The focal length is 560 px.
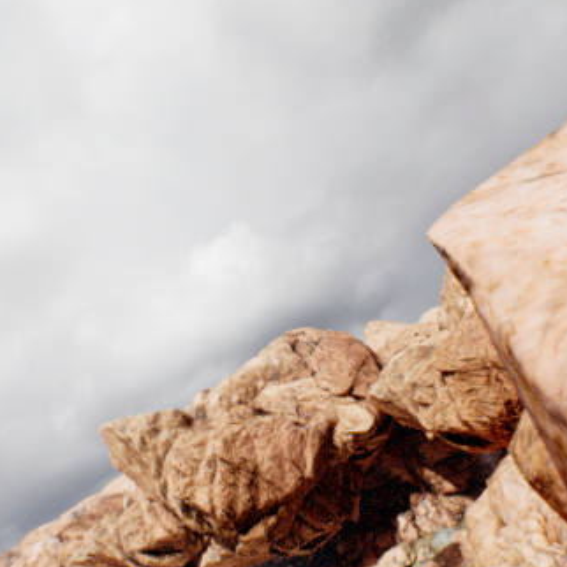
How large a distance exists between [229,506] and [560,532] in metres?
39.5

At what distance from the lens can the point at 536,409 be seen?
8840 mm

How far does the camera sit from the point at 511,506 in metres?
57.6

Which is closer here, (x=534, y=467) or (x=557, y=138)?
(x=557, y=138)

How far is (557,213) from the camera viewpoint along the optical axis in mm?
10540

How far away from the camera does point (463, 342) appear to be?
6586 centimetres

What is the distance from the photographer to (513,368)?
29.9 feet

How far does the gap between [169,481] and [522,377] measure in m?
75.6

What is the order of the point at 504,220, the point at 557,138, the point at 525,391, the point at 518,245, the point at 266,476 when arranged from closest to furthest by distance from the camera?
the point at 525,391
the point at 518,245
the point at 504,220
the point at 557,138
the point at 266,476

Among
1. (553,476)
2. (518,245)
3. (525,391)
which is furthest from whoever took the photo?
(553,476)

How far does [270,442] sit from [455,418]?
2643 cm

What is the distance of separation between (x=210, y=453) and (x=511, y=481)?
39.3 meters

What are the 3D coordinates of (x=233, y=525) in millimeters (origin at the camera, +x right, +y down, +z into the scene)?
(-6964, 33694, 76463)

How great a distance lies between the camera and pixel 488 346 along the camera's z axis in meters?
63.5

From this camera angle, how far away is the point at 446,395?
6663 centimetres

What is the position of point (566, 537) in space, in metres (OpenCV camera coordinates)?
(28.20, 25.62, 56.41)

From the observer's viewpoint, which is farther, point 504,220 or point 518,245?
point 504,220

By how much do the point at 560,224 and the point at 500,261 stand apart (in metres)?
1.39

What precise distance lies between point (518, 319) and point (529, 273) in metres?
0.91

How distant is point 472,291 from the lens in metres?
10.1

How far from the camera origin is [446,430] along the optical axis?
67.2 meters

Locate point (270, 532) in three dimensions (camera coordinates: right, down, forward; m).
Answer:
(-1.86, 34.67, 76.61)
